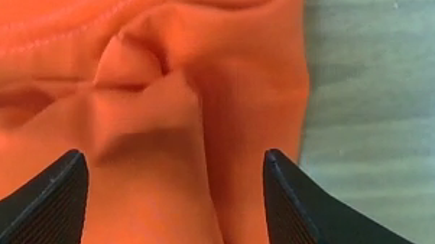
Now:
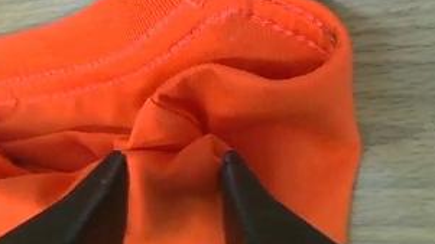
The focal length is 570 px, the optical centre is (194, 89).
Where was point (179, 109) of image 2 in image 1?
[141, 48]
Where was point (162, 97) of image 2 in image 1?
[126, 35]
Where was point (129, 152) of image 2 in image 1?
[91, 91]
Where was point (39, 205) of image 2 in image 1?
[3, 138]
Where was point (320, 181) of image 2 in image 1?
[272, 116]
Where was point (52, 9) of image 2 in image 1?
out of view
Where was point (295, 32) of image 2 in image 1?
out of view
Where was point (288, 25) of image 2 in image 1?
out of view
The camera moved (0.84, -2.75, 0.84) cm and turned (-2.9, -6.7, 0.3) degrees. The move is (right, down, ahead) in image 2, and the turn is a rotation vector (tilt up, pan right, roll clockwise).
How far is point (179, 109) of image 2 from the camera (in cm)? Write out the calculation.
Match in image 1: (141, 48)
Lens distortion: small
Without the rotation = (141, 48) rotated by (2.9, 6.7, -0.3) degrees = (207, 19)
Parallax in y = 19 - 109 = -90 px
Pixels from centre = 19 - 89 = -70 px
Depth = (focal length · move down - pixels from centre · move ahead) / parallax = (570 · (-2.75) - (-70) · 0.84) / (-90) = (-1567.5 - (-58.8)) / (-90) = -1508.7 / (-90) = 16.8 cm
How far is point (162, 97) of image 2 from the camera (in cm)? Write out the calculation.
Match in image 1: (126, 35)
Lens distortion: small
Without the rotation = (126, 35) rotated by (2.9, 6.7, -0.3) degrees = (192, 6)
Parallax in y = 6 - 97 = -91 px
Pixels from centre = 6 - 89 = -83 px
Depth = (focal length · move down - pixels from centre · move ahead) / parallax = (570 · (-2.75) - (-83) · 0.84) / (-91) = (-1567.5 - (-69.72)) / (-91) = -1497.78 / (-91) = 16.5 cm
